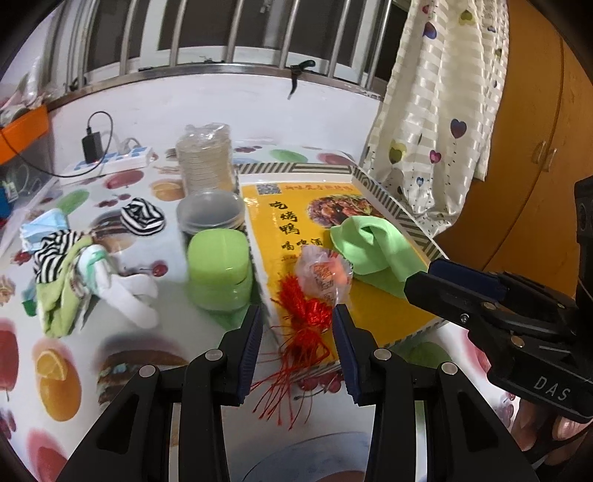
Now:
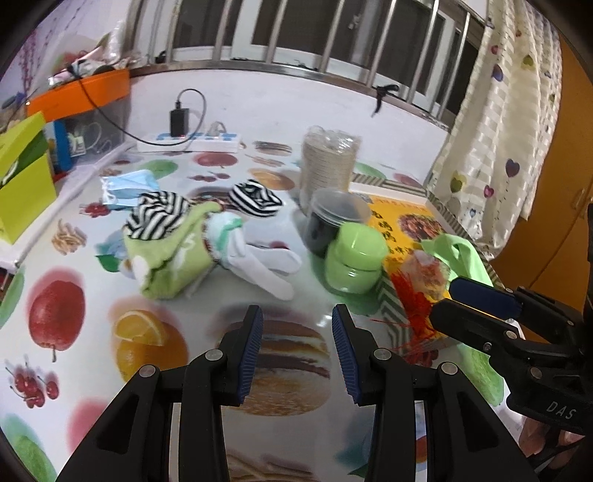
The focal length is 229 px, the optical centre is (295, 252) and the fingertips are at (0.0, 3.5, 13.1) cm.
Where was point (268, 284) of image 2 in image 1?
[131, 313]
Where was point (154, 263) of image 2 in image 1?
[47, 306]
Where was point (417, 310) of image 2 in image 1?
[307, 323]
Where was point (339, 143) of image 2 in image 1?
[201, 138]
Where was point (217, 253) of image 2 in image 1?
[83, 290]
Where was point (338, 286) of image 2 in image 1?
[205, 306]
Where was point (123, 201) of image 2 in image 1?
[37, 245]
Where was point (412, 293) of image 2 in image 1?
[303, 300]
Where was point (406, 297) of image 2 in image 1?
[296, 307]
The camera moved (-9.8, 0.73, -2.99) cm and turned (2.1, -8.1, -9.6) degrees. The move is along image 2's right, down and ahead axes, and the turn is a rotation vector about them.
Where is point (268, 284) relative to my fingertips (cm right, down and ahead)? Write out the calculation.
In image 1: (131, 313)
Lens distortion: too large to triangulate
Depth by eye ≈ 19.9 cm
Right of the camera = (x - centre x) · depth / focal length = (268 - 295) · 19.9 / 229 = -2.3 cm
Down from the camera = (y - centre y) · depth / focal length = (284 - 252) · 19.9 / 229 = 2.8 cm
From the fingertips = (right, down, depth) - fingertips = (-2.3, 2.8, 19.9) - (0.0, 3.5, 13.1) = (-2.3, -0.7, 6.8) cm
Between the fingers? no
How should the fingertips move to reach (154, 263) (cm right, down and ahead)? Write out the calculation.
In image 1: (47, 306)
Lens distortion: too large to triangulate
Depth by eye ≈ 16.9 cm
Right of the camera ≈ -12.1 cm
Down from the camera ≈ 0.9 cm
From the fingertips = (right, down, depth) - fingertips = (-12.1, 0.9, 16.9) - (0.0, 3.5, 13.1) = (-12.1, -2.6, 3.8) cm
Between the fingers? no
